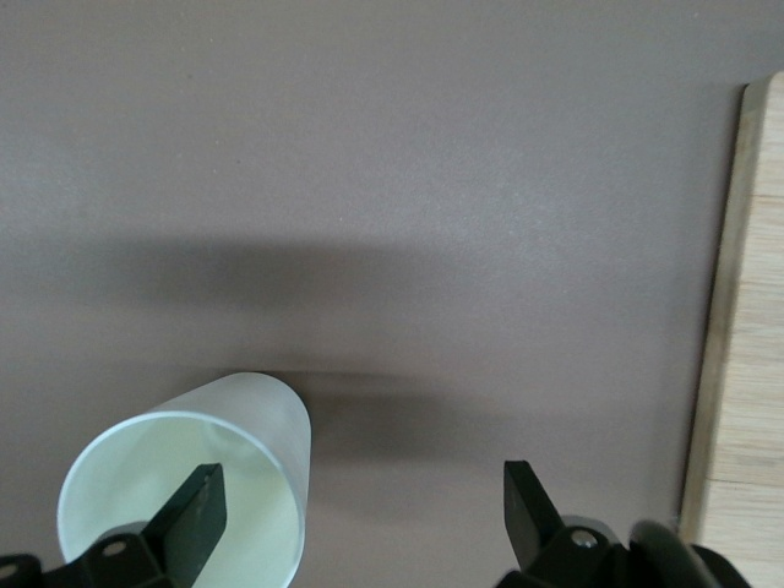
To center on the white cup at (243, 422), the arm must translate left.
In the wrist view, the vertical jog that puts the tool tip in line with the white cup at (243, 422) is 2.1 centimeters up.
